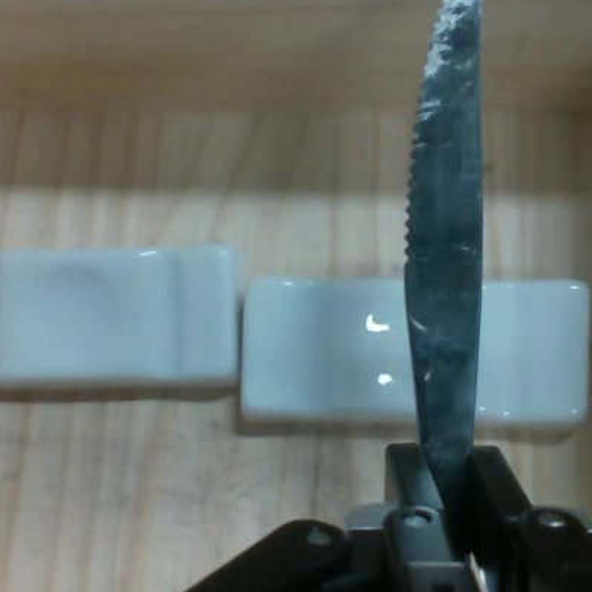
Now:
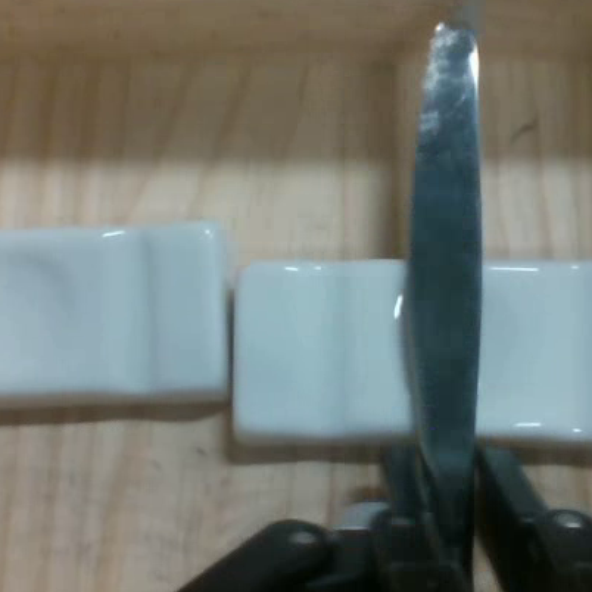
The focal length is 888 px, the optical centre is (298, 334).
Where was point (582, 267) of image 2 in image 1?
[519, 286]
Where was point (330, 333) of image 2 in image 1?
[318, 335]
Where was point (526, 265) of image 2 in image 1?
hidden
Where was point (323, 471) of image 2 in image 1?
[312, 444]
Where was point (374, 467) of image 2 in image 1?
[354, 443]
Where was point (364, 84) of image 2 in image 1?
[353, 131]
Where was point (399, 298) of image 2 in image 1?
[376, 308]
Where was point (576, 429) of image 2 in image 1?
[509, 413]
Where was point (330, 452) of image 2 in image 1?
[318, 430]
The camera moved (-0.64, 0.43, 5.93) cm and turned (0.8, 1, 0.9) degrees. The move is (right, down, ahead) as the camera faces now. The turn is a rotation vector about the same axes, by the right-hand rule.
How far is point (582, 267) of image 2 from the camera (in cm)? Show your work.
Same point in image 1: (519, 286)
Lens distortion: small
With the camera's turn undone = (519, 286) rotated by (-0.8, -1, -0.9) degrees = (502, 295)
Shift in x = 502 - 582 = -80 px
Pixels from centre = 502 - 298 = 204 px
Depth = (focal length * move right - pixels from centre * move ahead) / shift = (888 * (-0.64) - 204 * 5.93) / (-80) = (-568.32 - 1209.72) / (-80) = -1778.04 / (-80) = 22.2 cm
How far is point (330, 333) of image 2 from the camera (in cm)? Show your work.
Same point in image 1: (318, 335)
Lens distortion: small
With the camera's turn undone = (318, 335) rotated by (-0.8, -1, -0.9) degrees = (303, 347)
Shift in x = 303 - 330 = -27 px
Pixels from centre = 303 - 298 = 5 px
Depth = (focal length * move right - pixels from centre * move ahead) / shift = (888 * (-0.64) - 5 * 5.93) / (-27) = (-568.32 - 29.65) / (-27) = -597.97 / (-27) = 22.1 cm
